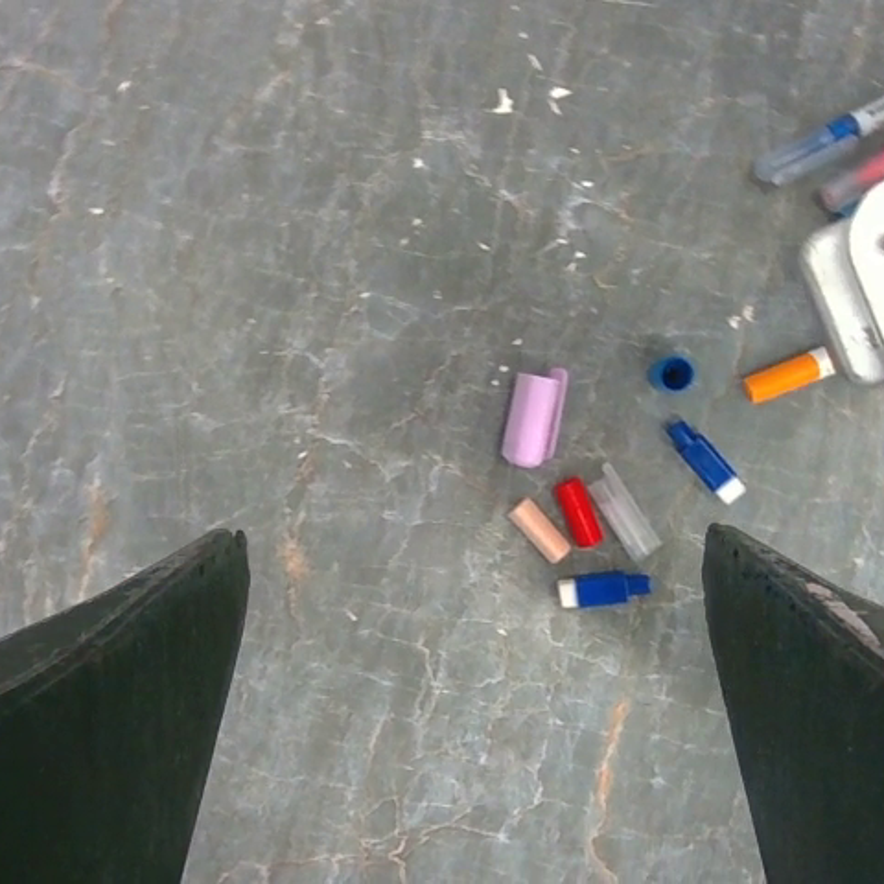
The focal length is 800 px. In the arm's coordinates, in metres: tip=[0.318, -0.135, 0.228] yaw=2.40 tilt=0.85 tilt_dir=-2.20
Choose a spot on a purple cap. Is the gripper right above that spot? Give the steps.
Purple cap: pixel (536, 391)
Going straight down, the gripper lands at: (534, 469)
Gap right in the image ~ 0.001 m
Gap up in the image ~ 0.034 m
Image right, in the arm's axes = (cos(yaw), sin(yaw)) = (cos(2.40), sin(2.40)) = (-0.737, 0.675)
Image up, in the arm's axes = (-sin(yaw), cos(yaw)) = (-0.675, -0.737)
Move = gap right * image right + gap up * image up = 0.001 * (-0.737, 0.675) + 0.034 * (-0.675, -0.737) = (-0.024, -0.024) m
Target = tip + move = (0.318, -0.135) + (-0.024, -0.024) = (0.294, -0.159) m
Length of the move = sqrt((-0.024)**2 + (-0.024)**2) = 0.034 m
Lined up (within 0.02 m)? 0.034 >= 0.02, so no
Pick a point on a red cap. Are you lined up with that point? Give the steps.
Red cap: pixel (569, 492)
Going straight down, the gripper lands at: (534, 469)
Gap right in the image ~ 0.015 m
Gap up in the image ~ -0.011 m
Image right, in the arm's axes = (cos(yaw), sin(yaw)) = (cos(2.40), sin(2.40)) = (-0.737, 0.675)
Image up, in the arm's axes = (-sin(yaw), cos(yaw)) = (-0.675, -0.737)
Move = gap right * image right + gap up * image up = 0.015 * (-0.737, 0.675) + (-0.011) * (-0.675, -0.737) = (-0.004, 0.018) m
Target = tip + move = (0.318, -0.135) + (-0.004, 0.018) = (0.314, -0.117) m
Length of the move = sqrt((-0.004)**2 + 0.018**2) = 0.018 m
Lined up (within 0.02 m)? 0.018 < 0.02, so yes
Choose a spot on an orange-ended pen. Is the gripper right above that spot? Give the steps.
Orange-ended pen: pixel (798, 372)
Going straight down, the gripper lands at: (534, 469)
Gap right in the image ~ 0.113 m
Gap up in the image ~ 0.041 m
Image right, in the arm's axes = (cos(yaw), sin(yaw)) = (cos(2.40), sin(2.40)) = (-0.737, 0.675)
Image up, in the arm's axes = (-sin(yaw), cos(yaw)) = (-0.675, -0.737)
Move = gap right * image right + gap up * image up = 0.113 * (-0.737, 0.675) + 0.041 * (-0.675, -0.737) = (-0.111, 0.046) m
Target = tip + move = (0.318, -0.135) + (-0.111, 0.046) = (0.207, -0.089) m
Length of the move = sqrt((-0.111)**2 + 0.046**2) = 0.120 m
Lined up (within 0.02 m)? 0.120 >= 0.02, so no
